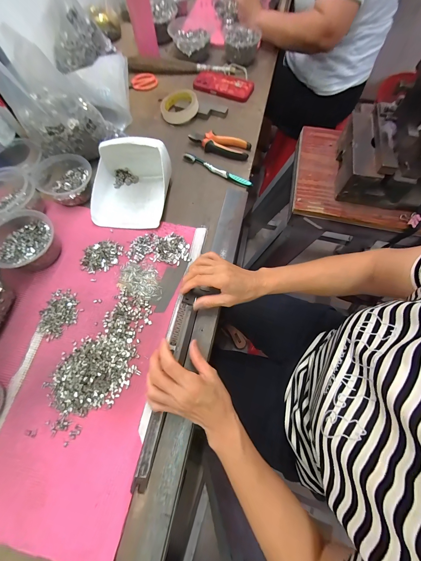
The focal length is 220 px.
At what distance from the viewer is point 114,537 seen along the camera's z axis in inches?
11.38

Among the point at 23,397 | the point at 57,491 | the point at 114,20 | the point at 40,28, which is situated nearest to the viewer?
the point at 57,491

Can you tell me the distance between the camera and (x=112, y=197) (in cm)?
49.2

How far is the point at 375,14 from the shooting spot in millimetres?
667

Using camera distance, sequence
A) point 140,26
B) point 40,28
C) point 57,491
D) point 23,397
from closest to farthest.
point 57,491 → point 23,397 → point 40,28 → point 140,26

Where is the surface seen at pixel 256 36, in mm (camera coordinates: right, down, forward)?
(135, -717, 662)

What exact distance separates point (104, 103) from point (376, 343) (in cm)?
74.0

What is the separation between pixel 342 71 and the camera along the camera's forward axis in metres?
0.767

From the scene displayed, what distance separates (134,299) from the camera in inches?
16.01

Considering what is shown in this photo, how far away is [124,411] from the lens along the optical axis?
34.5cm

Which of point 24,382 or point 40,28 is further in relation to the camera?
point 40,28

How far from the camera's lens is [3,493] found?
0.305m

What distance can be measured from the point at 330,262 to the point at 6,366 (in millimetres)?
574

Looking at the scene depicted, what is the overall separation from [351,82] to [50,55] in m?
0.965

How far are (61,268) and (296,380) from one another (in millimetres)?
507

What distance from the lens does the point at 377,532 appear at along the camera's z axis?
0.584 feet

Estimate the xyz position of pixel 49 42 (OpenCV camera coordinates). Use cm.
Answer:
(-43.9, -64.9, 61.4)

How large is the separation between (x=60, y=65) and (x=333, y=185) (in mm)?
845

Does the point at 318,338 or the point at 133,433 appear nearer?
the point at 133,433

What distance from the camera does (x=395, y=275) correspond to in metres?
0.347

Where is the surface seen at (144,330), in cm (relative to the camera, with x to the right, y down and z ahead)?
(-11.3, 8.6, 38.8)

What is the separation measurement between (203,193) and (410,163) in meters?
0.432

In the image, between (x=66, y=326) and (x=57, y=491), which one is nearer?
(x=57, y=491)
